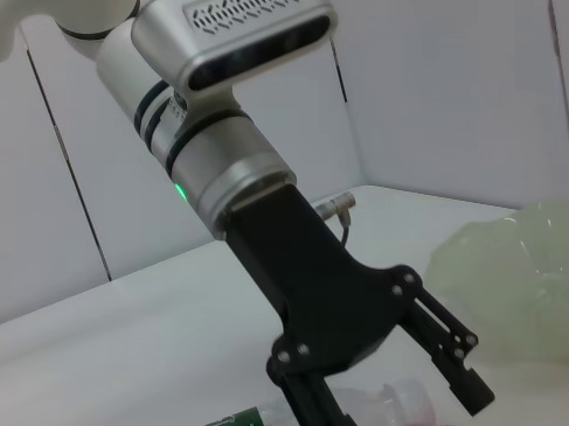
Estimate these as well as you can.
Query: What's the z-distance of point <383, 180> from the camera (cm)?
Result: Around 103.3 cm
Query: Depth comparison between point <399, 386> and point <172, 386>: which is farther?
Result: Point <172, 386>
Query: What's the camera's distance to point <71, 161> (cm)?
Result: Around 90.3 cm
Query: Tell me the distance between the camera and point <402, 184>. Report lengths in cm.
Result: Around 99.6 cm
Query: i need the depth for point <30, 281>
Report lengths in cm.
Result: Around 90.2 cm
Query: What's the depth of point <311, 409> in this frame (cm)?
Result: Around 31.6 cm
Query: dist point <71, 161> to point <172, 386> (cm)?
Result: Around 41.5 cm
